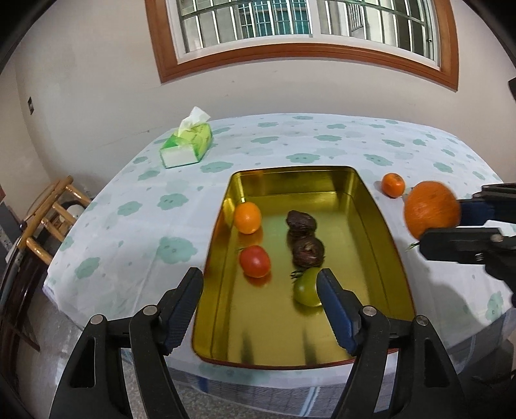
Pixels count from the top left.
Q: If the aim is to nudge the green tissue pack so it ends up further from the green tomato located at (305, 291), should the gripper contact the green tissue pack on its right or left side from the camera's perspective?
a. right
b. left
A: a
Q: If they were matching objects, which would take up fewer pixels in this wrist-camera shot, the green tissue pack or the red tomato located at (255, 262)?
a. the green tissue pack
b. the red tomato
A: a
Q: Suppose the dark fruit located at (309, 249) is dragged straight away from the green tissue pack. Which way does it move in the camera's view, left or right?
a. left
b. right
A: b
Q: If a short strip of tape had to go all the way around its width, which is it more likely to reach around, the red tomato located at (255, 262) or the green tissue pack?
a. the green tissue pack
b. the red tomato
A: b
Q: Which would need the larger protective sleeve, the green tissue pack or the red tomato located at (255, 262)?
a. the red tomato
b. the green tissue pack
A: b
